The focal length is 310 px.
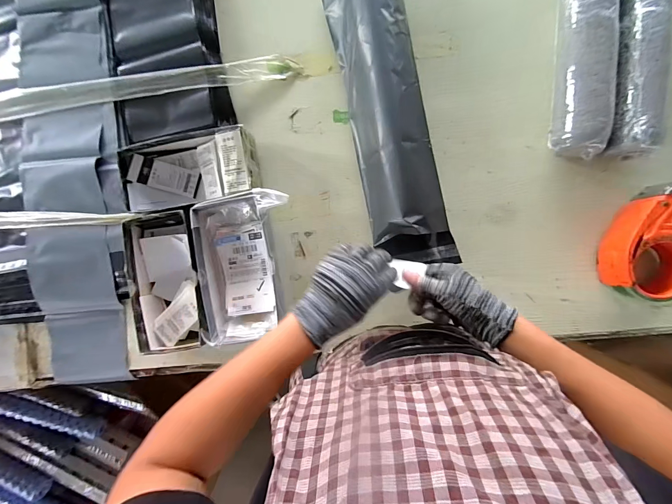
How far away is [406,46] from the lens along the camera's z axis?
0.438 metres

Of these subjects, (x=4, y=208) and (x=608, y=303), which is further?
(x=4, y=208)

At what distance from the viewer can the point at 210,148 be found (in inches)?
19.47

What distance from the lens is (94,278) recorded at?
1.740 ft

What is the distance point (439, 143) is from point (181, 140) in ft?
1.332

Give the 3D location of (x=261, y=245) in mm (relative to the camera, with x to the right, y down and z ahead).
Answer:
(-120, -11, 497)

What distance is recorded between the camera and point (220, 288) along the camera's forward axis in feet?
1.673

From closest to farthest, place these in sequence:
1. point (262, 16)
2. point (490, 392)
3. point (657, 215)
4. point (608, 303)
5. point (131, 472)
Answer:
point (490, 392)
point (131, 472)
point (657, 215)
point (608, 303)
point (262, 16)

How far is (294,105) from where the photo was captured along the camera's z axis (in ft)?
1.680

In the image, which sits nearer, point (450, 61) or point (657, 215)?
point (657, 215)

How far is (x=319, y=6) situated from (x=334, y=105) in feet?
0.523

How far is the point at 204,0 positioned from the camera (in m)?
0.505

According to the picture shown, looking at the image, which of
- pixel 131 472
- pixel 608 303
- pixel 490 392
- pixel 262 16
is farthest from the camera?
pixel 262 16

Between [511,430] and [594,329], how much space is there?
1.173 feet

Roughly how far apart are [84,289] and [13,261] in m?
0.127

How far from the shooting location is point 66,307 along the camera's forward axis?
55.1cm

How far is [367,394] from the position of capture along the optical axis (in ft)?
0.907

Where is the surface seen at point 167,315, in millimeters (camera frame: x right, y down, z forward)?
(-279, 105, 511)

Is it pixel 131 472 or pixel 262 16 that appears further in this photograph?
pixel 262 16

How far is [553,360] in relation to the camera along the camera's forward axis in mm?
322

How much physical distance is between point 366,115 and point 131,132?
38.9 cm

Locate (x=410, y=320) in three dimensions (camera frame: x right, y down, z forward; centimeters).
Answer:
(12.0, 11.0, 50.0)

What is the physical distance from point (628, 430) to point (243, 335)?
18.17 inches
